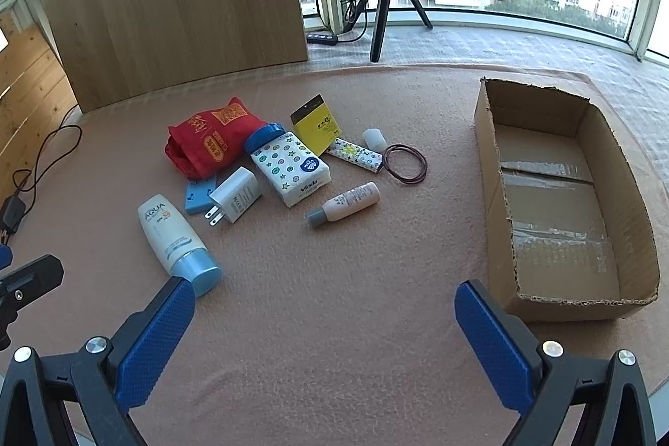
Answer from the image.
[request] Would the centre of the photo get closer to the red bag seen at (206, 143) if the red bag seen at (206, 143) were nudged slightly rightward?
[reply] Yes.
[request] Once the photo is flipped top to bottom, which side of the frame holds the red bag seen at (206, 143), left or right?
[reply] Left.
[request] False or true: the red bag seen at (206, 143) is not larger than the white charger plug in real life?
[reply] False.
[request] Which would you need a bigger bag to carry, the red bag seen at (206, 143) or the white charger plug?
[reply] The red bag.
